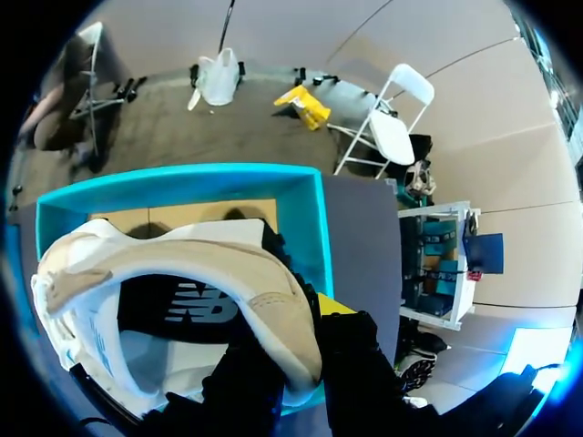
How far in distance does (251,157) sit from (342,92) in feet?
3.85

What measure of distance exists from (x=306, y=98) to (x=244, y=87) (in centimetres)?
46.4

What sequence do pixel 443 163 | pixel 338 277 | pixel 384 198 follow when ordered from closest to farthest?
pixel 338 277, pixel 384 198, pixel 443 163

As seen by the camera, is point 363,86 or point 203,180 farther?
point 363,86

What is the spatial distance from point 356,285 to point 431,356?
1.17 metres

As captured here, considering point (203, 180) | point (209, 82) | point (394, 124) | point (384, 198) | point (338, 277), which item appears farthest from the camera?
point (394, 124)

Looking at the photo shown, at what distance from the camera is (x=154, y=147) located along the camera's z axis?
80.4cm

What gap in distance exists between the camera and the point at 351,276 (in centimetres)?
37.8

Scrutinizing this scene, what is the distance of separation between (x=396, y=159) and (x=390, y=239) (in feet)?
2.54

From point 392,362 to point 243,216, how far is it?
59.1 centimetres

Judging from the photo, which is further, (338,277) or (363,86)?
(363,86)

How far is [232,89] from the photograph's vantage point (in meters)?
0.96

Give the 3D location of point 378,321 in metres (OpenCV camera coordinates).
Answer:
(0.182, 0.241, 0.404)

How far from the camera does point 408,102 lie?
1489mm

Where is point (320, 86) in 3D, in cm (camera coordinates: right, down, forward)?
(13.8, -122.5, 138.2)

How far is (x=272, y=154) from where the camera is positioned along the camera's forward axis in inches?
44.64

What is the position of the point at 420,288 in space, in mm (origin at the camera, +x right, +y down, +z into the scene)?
(831, 461, 1143)

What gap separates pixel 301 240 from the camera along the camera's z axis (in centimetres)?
23.0

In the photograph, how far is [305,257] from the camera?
22.4 centimetres

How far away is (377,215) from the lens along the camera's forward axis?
424 millimetres

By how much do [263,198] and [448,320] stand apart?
1.32 m

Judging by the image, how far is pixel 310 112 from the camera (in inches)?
44.82

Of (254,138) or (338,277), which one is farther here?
(254,138)
